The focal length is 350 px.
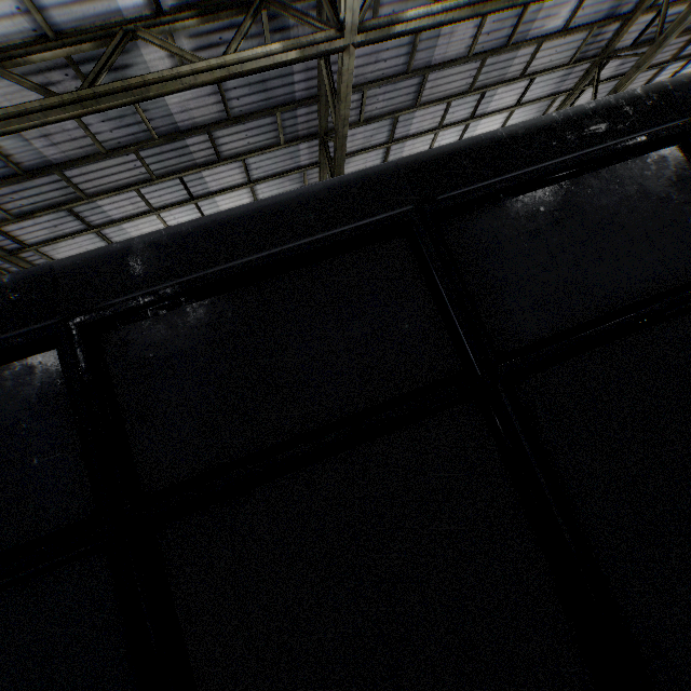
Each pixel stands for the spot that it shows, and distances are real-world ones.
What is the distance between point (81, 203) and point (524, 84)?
10.9 meters

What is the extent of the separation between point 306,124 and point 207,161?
7.50 feet

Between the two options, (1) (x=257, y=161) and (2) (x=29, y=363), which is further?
(1) (x=257, y=161)

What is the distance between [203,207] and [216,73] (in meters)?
4.59

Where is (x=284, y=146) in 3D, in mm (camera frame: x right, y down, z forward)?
(-1379, -4502, 7809)

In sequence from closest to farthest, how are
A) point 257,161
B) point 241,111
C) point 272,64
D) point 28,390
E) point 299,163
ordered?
1. point 28,390
2. point 272,64
3. point 241,111
4. point 257,161
5. point 299,163

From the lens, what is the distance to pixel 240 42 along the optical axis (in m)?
4.83

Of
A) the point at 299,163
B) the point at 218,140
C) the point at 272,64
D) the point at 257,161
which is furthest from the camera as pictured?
the point at 299,163

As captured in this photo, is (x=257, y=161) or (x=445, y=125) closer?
(x=257, y=161)

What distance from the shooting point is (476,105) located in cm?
892

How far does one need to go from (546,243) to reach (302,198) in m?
1.50

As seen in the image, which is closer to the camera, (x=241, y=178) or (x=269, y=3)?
(x=269, y=3)

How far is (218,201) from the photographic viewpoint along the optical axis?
8.84 m

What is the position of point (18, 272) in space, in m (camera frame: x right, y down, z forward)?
(-1.71, -0.38, 1.81)

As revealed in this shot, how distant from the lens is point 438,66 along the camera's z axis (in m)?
7.29

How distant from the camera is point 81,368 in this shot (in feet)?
5.71

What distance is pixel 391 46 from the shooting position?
6551 mm

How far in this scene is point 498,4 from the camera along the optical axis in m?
5.24

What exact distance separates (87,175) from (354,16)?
224 inches

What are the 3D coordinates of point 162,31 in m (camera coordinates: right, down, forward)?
(-2.57, -4.41, 4.86)

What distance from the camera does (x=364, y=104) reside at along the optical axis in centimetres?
751

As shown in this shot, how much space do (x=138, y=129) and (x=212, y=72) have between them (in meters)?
2.55

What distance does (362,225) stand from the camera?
2.01 metres
